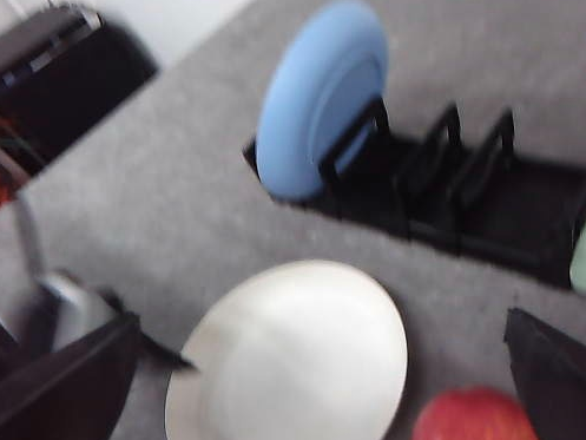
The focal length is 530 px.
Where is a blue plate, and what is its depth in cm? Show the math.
Pixel: (330, 72)
Endpoints: (263, 183), (372, 12)
Size in the image = √((372 − 263)² + (183 − 12)²) = 203 px
Actual size ≈ 18.0 cm
Depth = focal length × actual size ÷ size in the image = 530 × 18.0 ÷ 203 = 47.0 cm
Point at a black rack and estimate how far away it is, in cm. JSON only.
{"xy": [504, 207], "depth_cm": 46.6}
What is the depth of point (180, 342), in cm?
50.5
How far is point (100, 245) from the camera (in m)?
0.66
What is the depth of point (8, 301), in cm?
65.0
